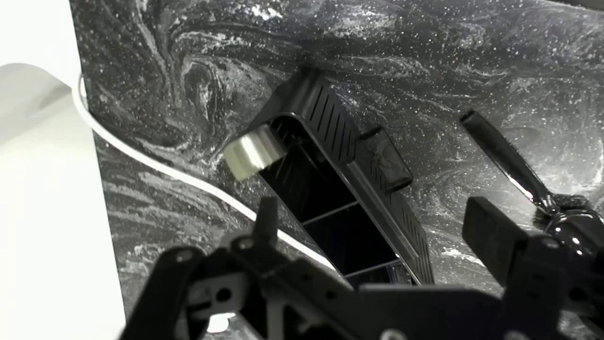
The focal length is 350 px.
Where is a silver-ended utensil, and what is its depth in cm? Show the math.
Position in the image: (255, 151)
Endpoints: (228, 166), (276, 138)
Apparent size = √((276 − 228)² + (166 − 138)²) = 56 px
True size ≈ 4.0 cm
Depth = focal length × true size ÷ apparent size = 350 × 4.0 ÷ 56 = 25.0 cm
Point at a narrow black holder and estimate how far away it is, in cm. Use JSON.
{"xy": [410, 222], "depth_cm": 37.4}
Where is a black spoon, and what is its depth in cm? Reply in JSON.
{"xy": [505, 158], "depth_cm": 34.8}
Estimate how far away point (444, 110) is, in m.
0.339
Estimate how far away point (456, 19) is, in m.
0.297
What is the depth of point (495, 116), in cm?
33.4
